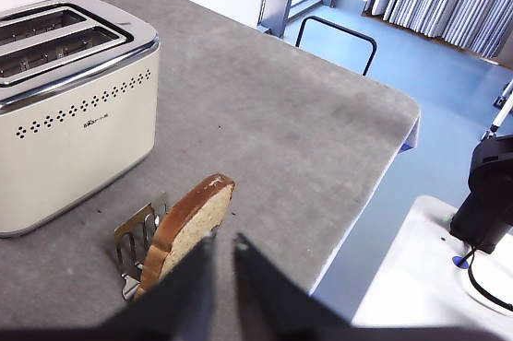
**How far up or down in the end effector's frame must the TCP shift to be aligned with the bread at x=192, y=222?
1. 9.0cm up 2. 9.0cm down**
2.

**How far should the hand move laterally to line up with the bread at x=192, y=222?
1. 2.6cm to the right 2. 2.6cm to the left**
2.

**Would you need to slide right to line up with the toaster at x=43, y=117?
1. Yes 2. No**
2.

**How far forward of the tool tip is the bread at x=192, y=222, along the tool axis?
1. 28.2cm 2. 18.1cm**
2.

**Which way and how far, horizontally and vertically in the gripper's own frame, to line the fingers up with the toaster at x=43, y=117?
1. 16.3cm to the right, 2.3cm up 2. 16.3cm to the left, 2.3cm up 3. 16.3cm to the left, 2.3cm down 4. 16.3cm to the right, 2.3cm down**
3.

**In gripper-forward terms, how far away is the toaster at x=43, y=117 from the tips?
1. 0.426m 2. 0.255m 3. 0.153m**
2.

